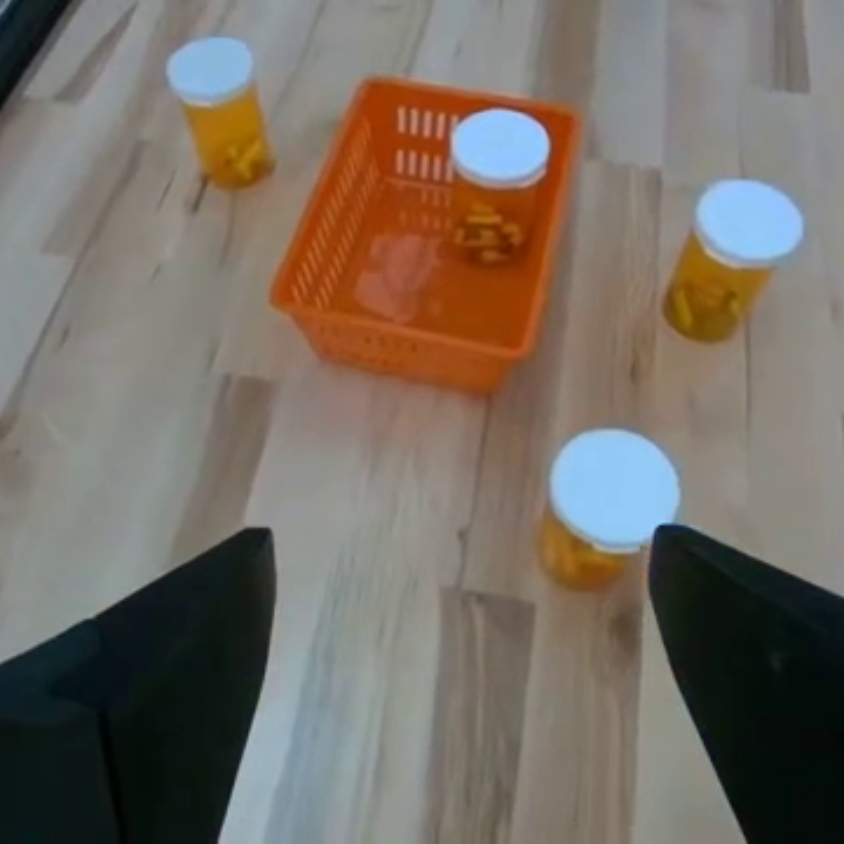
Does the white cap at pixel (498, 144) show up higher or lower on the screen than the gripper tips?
In the photo, the white cap at pixel (498, 144) appears higher than the gripper tips.
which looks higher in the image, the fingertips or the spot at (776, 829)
The fingertips are higher in the image.
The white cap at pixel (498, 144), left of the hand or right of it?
It's right for the white cap at pixel (498, 144).
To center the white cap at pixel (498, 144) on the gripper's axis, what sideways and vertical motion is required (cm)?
Move 3.3 cm right and 6.0 cm up.
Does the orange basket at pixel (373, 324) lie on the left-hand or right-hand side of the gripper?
Left, no doubt.
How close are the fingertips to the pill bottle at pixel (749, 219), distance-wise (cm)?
Distance is 28.1 cm.
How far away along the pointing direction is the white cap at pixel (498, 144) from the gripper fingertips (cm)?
Roughly 27.6 cm ahead of the tips.
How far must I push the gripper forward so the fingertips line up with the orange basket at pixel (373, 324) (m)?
0.218 m.
